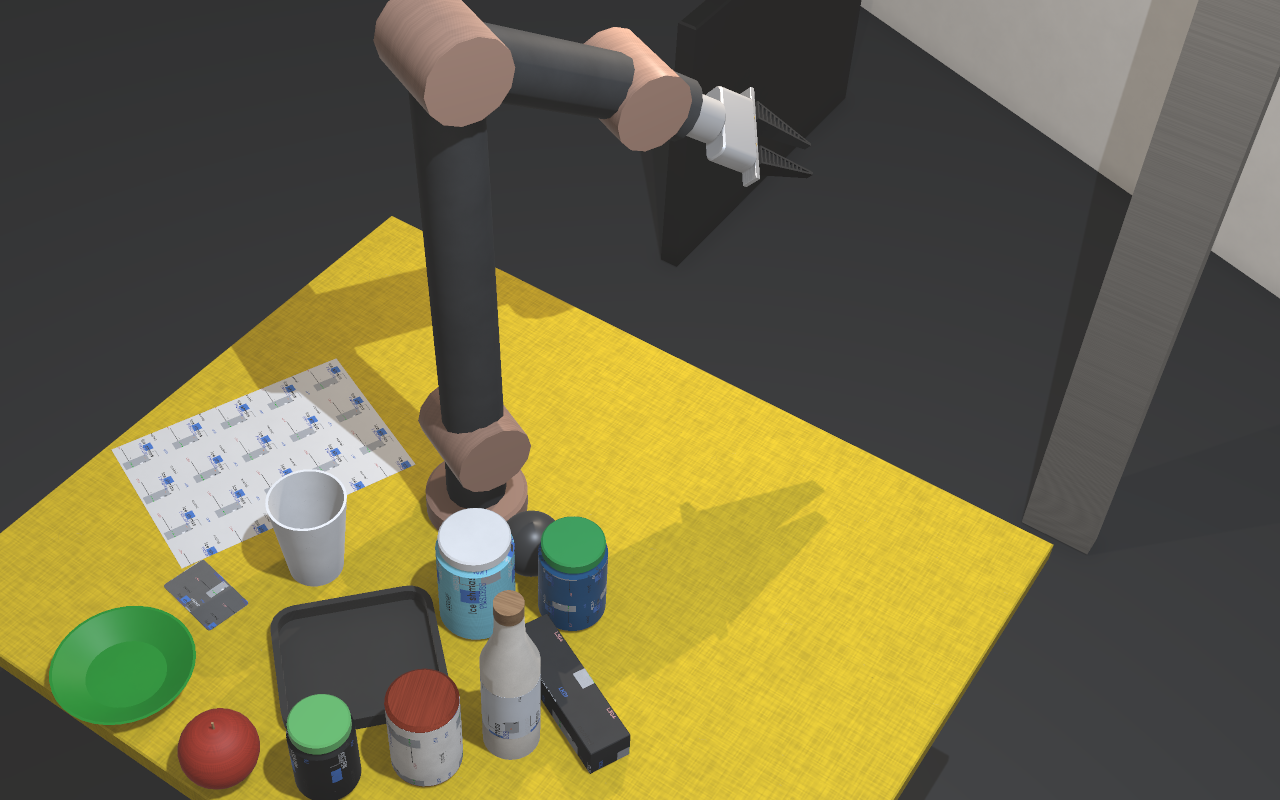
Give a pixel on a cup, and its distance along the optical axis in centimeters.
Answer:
[306, 510], 183.1 centimeters

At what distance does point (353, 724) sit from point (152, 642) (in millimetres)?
293

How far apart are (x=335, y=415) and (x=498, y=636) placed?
0.548 meters

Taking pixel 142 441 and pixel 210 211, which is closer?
pixel 142 441

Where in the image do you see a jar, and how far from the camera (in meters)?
[323, 747], 1.572 meters

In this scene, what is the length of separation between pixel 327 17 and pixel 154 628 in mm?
2700

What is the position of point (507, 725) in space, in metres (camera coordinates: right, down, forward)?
(-0.133, 0.327, 1.642)

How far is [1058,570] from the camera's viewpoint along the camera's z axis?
3.033 m

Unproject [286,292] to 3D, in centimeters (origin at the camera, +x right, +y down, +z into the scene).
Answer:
(-74.8, -22.7, 345.4)

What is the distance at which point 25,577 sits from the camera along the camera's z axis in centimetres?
182.0

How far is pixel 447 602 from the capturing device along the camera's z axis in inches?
69.04

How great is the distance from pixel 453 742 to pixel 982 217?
7.984ft

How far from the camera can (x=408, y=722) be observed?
1.588m

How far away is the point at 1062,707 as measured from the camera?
2.826 metres

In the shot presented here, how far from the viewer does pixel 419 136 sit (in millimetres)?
1491

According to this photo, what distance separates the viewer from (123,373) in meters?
3.271

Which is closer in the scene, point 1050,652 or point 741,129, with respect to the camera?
point 741,129

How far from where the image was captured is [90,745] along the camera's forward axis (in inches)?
105.87

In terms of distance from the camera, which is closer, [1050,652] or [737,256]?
[1050,652]
